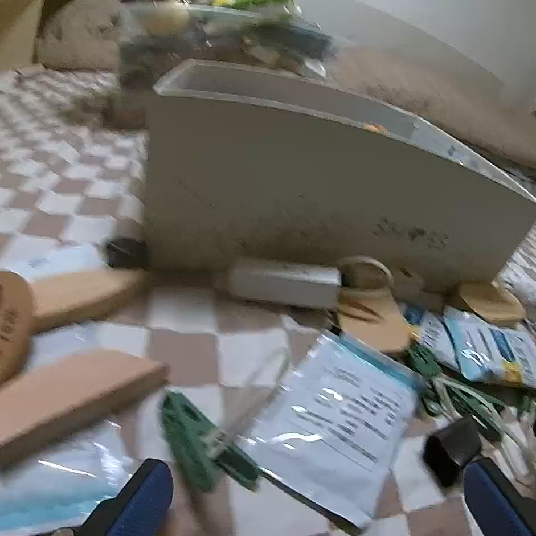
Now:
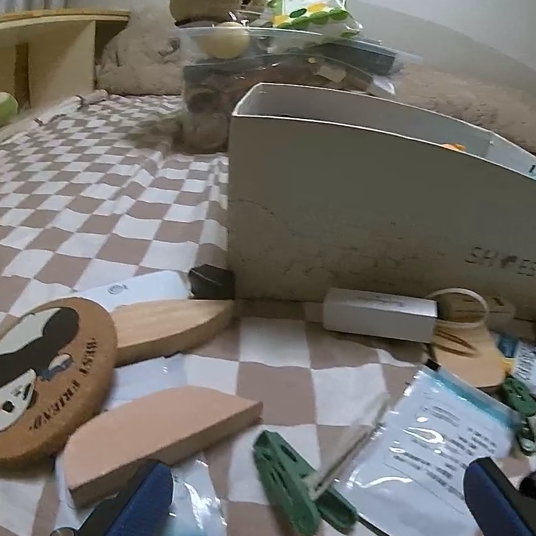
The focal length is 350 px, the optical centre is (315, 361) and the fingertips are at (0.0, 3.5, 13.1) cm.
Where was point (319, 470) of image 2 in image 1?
[222, 428]
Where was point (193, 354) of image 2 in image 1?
[106, 321]
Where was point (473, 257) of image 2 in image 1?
[380, 230]
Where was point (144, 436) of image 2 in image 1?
[58, 397]
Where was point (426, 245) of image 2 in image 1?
[335, 218]
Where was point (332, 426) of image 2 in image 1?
[236, 387]
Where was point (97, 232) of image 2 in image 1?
[23, 208]
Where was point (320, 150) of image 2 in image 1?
[240, 129]
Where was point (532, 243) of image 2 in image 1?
[443, 219]
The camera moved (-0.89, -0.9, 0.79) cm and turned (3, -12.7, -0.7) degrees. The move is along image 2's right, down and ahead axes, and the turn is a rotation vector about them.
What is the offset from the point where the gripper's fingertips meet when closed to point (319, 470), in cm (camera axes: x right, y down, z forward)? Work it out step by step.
Match in image 1: (222, 428)
Lens distortion: small
With the camera's turn undone = (222, 428) rotated by (-3, 12.7, 0.7) degrees = (300, 444)
Shift in y = 444 - 470 = -26 px
Pixels from centre = 444 - 361 = 83 px
Depth = (focal length · move down - pixels from centre · move ahead) / shift = (350 · (-0.9) - 83 · 0.79) / (-26) = (-315 - 65.57) / (-26) = -380.57 / (-26) = 14.6 cm
Right of the camera = (x - centre x) · depth / focal length = (319 - 315) · 14.6 / 350 = 0.2 cm
Down from the camera = (y - centre y) · depth / focal length = (470 - 361) · 14.6 / 350 = 4.5 cm
Offset = (right, down, depth) - fingertips = (0.2, 4.5, 14.6) - (0.0, 3.5, 13.1) = (0.2, 1.0, 1.5) cm
Between the fingers? maybe
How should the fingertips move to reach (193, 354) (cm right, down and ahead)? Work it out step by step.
Match in image 1: (106, 321)
Lens distortion: too large to triangulate
Depth ≈ 17.5 cm
Right of the camera ≈ -6.3 cm
Down from the camera ≈ -0.4 cm
Offset = (right, down, depth) - fingertips = (-6.3, -0.4, 17.5) - (0.0, 3.5, 13.1) = (-6.3, -3.9, 4.4) cm
Between the fingers? no
